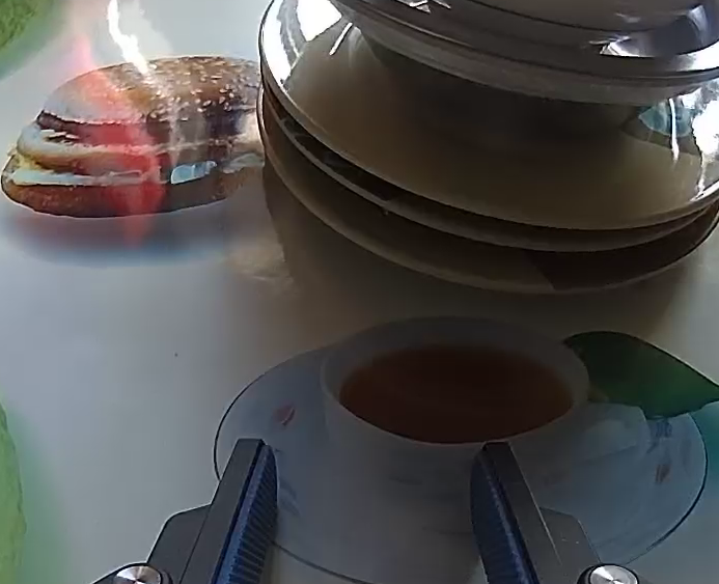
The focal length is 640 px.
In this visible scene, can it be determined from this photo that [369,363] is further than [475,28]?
Yes

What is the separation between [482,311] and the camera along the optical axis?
156mm

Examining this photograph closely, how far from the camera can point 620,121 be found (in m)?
0.154

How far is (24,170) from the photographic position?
0.188m

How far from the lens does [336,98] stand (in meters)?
0.151

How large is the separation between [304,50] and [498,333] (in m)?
0.089

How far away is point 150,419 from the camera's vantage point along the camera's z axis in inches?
5.38

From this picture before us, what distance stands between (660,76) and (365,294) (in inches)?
3.43

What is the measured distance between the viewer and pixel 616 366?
0.479ft

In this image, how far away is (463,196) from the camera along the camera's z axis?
0.444 feet

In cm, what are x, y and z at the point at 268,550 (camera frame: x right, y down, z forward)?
(-1.8, 5.1, 11.9)

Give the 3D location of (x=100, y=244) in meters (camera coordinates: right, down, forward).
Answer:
(-0.073, -0.013, 0.168)

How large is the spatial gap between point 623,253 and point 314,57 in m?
0.093

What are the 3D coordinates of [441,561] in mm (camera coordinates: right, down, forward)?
(16, 54, 118)

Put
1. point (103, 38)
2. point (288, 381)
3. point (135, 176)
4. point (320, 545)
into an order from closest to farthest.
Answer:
point (320, 545)
point (288, 381)
point (135, 176)
point (103, 38)

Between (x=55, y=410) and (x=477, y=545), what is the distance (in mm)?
99

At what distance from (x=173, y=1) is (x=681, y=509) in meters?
0.268

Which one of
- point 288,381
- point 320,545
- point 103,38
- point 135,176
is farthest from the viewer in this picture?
point 103,38

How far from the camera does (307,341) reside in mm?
150

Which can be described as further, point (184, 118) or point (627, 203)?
point (184, 118)

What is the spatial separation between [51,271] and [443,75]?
0.116 meters

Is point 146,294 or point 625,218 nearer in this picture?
point 625,218

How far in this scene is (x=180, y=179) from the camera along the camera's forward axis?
183 millimetres
